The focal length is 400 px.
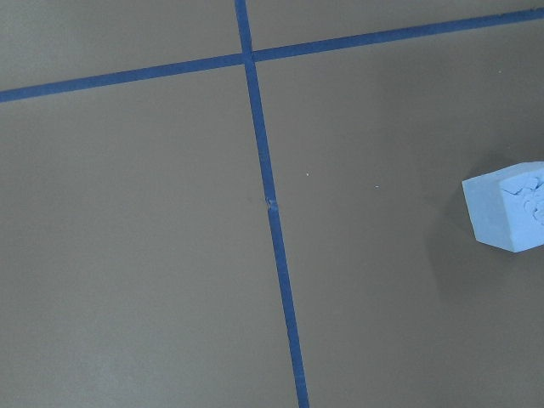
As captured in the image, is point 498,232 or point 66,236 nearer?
point 498,232

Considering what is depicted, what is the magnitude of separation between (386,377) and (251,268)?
0.169m

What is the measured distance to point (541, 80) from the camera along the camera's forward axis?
1.212 feet

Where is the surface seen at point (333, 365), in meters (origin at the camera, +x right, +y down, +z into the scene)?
(0.059, 0.153, 0.380)

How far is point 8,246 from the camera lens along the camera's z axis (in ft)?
1.202

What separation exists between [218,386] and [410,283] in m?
0.208

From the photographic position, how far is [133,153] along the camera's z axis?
0.364m

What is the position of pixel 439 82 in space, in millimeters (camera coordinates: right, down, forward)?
(155, -116, 367)

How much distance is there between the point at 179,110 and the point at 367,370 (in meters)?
0.303

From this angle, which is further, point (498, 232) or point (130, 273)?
point (130, 273)

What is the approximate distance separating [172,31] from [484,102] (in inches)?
11.69

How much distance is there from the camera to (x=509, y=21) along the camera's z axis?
1.199 ft

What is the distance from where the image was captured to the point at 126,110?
0.362 meters

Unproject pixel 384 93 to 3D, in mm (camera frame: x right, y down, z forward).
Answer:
(104, -104, 367)

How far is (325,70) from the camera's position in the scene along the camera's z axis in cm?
36.4

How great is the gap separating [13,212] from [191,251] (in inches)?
6.63

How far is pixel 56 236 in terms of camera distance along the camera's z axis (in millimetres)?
367

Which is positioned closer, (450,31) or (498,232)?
(498,232)

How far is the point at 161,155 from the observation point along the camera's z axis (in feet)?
1.198

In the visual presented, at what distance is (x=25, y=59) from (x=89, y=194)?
0.135m

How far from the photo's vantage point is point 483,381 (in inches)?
15.14
